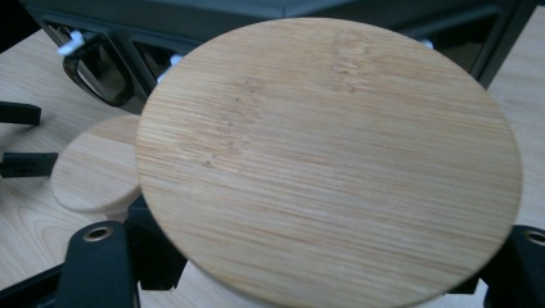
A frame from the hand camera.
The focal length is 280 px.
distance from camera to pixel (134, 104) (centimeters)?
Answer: 26.5 cm.
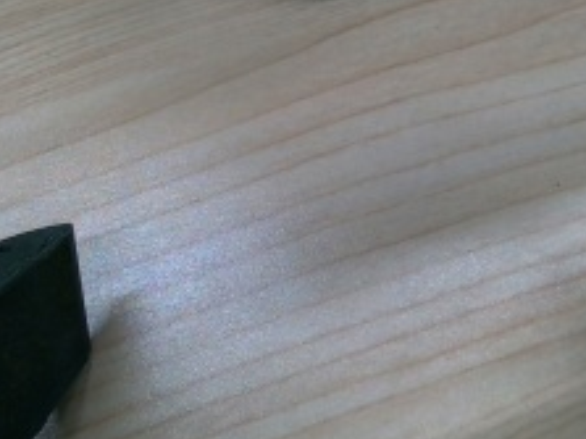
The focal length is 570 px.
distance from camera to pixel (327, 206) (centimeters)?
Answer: 13.8 cm.
